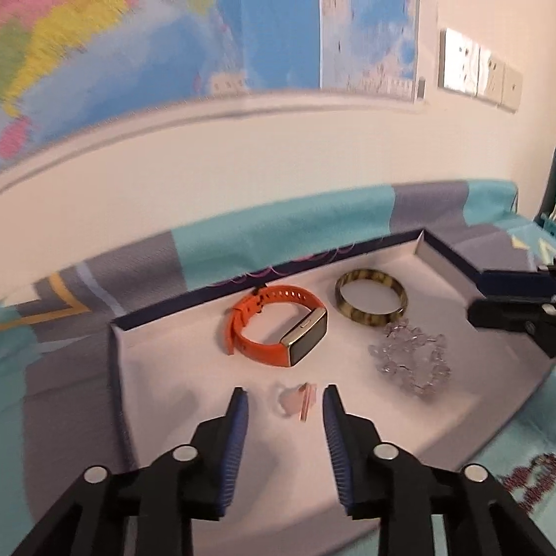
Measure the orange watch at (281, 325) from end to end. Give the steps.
Physical span ≈ 6.7 cm
Edge pixels: (231, 311), (323, 337)
Span in the image = sqrt((323 - 231)^2 + (337 - 311)^2) = 96 px
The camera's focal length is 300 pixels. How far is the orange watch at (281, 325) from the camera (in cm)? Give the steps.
Distance = focal length * physical span / span in the image = 300 * 6.7 / 96 = 20.9 cm
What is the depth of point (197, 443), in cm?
8.6
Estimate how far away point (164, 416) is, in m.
0.17
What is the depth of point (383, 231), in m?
0.35
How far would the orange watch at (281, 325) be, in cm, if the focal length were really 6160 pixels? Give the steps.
Distance = focal length * physical span / span in the image = 6160 * 6.7 / 96 = 429.9 cm
